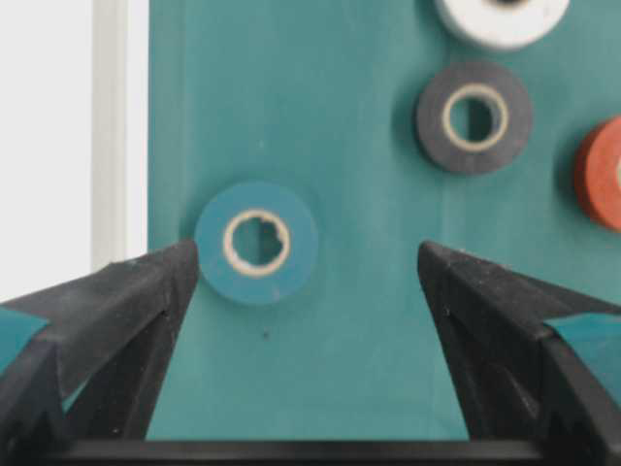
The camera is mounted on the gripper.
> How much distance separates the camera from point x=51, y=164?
About 36.3 centimetres.
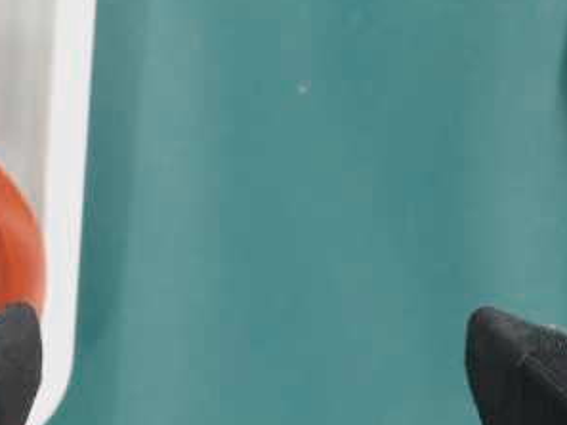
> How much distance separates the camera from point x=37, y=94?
About 34.7 centimetres.
